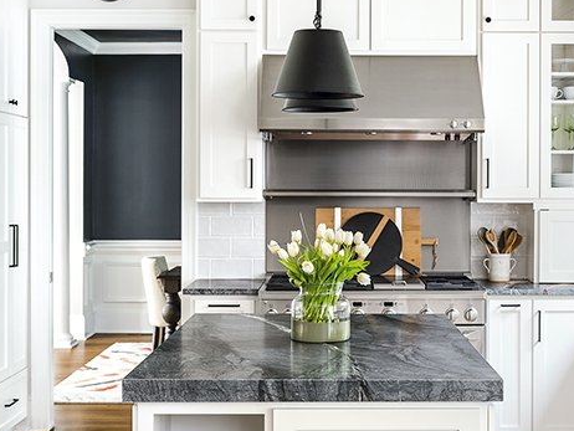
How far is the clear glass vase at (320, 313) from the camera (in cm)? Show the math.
Edges: (320, 284), (320, 343)
Real size ~ 18.9 cm
Apparent size = 343 - 284 = 59 px
Focal length ~ 970 px
Distance from the camera = focal length * real size / apparent size = 970 * 18.9 / 59 = 310.7 cm
